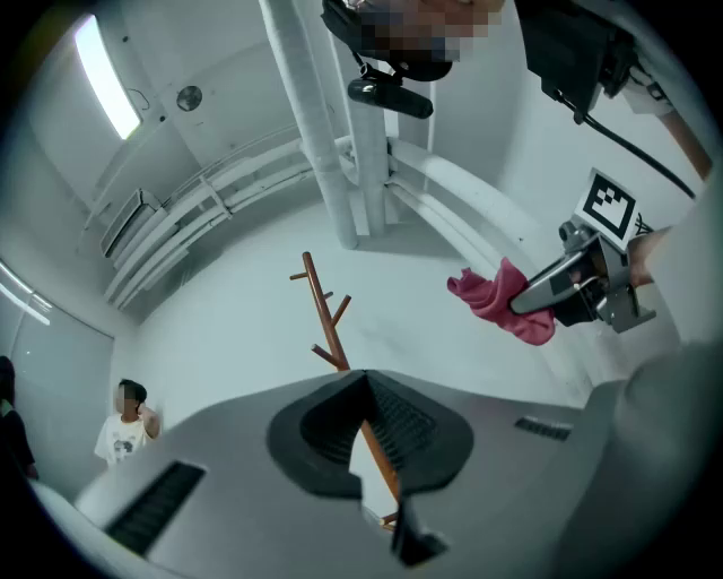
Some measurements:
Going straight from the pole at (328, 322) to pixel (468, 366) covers 0.64 meters.
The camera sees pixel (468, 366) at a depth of 0.64 meters.
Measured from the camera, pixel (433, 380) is 0.64 meters away.
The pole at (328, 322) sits 0.46 meters from the camera.
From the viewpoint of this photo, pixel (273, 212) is 1.33 meters away.
